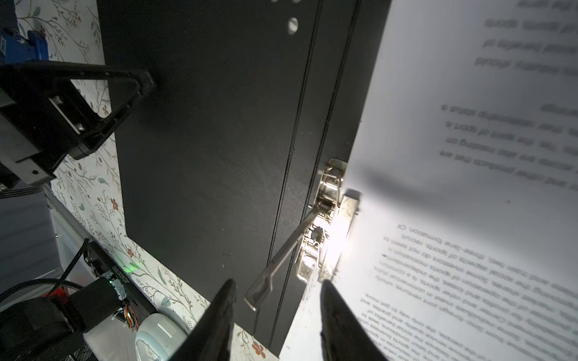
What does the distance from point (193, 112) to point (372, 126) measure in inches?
5.71

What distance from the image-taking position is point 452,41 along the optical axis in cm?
8.9

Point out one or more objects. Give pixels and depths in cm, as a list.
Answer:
- metal clip (324, 219): 13.8 cm

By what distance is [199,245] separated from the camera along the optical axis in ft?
0.736

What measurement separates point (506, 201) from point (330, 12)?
12.4cm

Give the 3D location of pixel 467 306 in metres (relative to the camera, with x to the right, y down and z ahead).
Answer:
(0.105, 0.068, 0.113)

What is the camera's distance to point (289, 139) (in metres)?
0.141

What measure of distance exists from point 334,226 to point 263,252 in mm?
75

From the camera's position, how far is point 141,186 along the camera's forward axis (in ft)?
0.829

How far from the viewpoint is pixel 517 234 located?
3.75 inches

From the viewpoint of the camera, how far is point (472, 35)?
8.6cm

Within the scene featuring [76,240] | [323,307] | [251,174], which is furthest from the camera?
[76,240]

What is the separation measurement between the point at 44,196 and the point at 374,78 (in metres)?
0.714

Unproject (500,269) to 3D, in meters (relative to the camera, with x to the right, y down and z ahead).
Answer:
(0.111, 0.044, 0.102)

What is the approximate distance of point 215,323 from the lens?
0.222 feet

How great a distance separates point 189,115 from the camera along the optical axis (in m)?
0.181

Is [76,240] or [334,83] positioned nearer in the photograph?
[334,83]

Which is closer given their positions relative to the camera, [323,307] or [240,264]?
[323,307]
